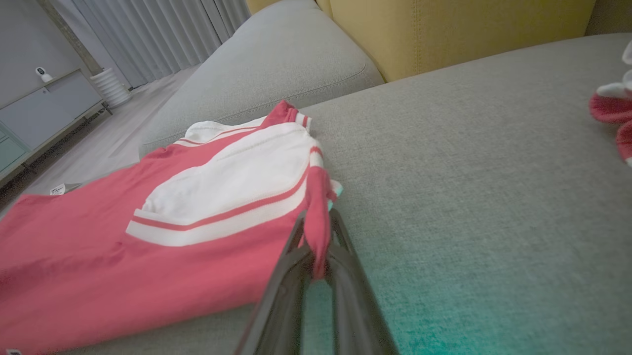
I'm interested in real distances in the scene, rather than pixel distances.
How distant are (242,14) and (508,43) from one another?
343.8 cm

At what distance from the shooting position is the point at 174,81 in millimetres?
2888

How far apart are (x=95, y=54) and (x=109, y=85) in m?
0.63

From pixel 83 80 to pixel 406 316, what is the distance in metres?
3.47

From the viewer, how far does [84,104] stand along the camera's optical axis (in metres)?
2.29

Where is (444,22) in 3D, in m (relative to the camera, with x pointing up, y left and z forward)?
(0.254, -0.186, 0.343)

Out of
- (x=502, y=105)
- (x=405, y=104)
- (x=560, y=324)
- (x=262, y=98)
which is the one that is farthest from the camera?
(x=262, y=98)

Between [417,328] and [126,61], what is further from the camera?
[126,61]

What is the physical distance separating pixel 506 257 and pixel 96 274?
0.22 meters

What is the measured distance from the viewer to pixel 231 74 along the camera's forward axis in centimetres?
56.3

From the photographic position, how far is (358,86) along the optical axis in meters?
0.46

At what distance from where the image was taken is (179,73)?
10.277ft

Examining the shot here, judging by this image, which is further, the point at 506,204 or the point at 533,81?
the point at 533,81

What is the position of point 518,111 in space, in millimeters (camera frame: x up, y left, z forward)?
(62, -147, 172)

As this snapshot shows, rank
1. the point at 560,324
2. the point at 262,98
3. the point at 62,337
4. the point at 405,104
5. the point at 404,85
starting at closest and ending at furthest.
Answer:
the point at 560,324
the point at 62,337
the point at 405,104
the point at 404,85
the point at 262,98

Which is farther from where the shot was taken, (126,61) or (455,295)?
(126,61)

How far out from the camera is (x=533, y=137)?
14.9 cm

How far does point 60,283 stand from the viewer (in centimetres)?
14.7

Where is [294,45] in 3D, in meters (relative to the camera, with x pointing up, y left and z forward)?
(0.386, 0.056, 0.612)

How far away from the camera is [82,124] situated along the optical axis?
90.76 inches

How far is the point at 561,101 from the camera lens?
6.65 inches

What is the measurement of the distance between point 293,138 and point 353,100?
0.12 m
